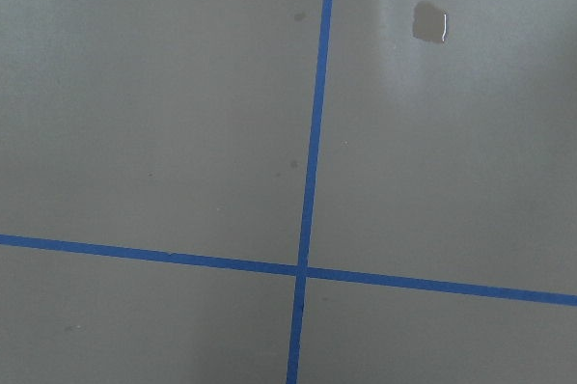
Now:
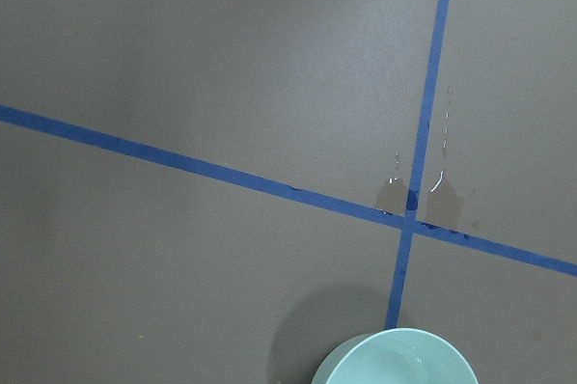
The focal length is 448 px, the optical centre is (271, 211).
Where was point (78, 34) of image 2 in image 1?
[450, 225]
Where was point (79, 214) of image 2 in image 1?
[477, 344]
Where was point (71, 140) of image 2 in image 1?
[462, 296]
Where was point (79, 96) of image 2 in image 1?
[460, 265]
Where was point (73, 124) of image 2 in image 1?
[461, 285]
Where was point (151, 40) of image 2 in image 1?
[495, 217]
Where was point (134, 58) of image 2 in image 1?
[487, 233]
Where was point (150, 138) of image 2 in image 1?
[509, 285]
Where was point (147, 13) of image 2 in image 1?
[488, 200]
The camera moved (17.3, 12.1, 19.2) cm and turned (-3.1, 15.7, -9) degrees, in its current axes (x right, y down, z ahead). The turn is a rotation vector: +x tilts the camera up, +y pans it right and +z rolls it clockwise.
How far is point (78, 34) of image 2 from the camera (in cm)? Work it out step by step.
In image 1: (450, 225)
Lens distortion: small
Corrected for the turn = (450, 225) rotated by (3.1, -15.7, 9) degrees = (317, 217)
Parallax in x = 317 - 78 = 239 px
Pixels from centre = 317 - 271 = 46 px
Depth = (focal length · move right - pixels from centre · move ahead) / parallax = (448 · 17.3 - 46 · 19.2) / 239 = (7750.4 - 883.2) / 239 = 6867.2 / 239 = 28.7 cm
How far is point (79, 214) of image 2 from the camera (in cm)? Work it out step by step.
In image 1: (477, 344)
Lens distortion: small
Corrected for the turn = (477, 344) rotated by (3.1, -15.7, 9) degrees = (322, 328)
Parallax in x = 322 - 79 = 243 px
Pixels from centre = 322 - 271 = 51 px
Depth = (focal length · move right - pixels from centre · move ahead) / parallax = (448 · 17.3 - 51 · 19.2) / 243 = (7750.4 - 979.2) / 243 = 6771.2 / 243 = 27.9 cm
